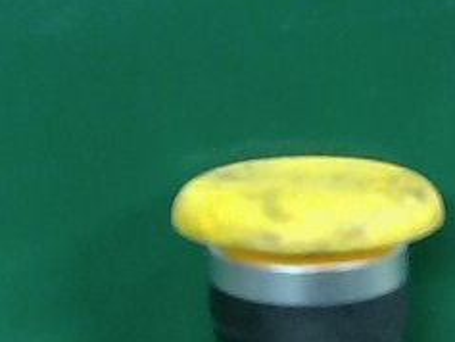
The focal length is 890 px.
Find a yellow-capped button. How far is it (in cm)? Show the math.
Location: (275, 210)
Opposite edges: (173, 208), (442, 208)
Size in the image = 442 − 173 = 269 px
True size ≈ 3.9 cm
Distance from the camera = focal length × true size / size in the image = 890 × 3.9 / 269 = 12.9 cm
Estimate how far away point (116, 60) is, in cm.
13.9
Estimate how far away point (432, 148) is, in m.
0.14
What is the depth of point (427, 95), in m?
0.14
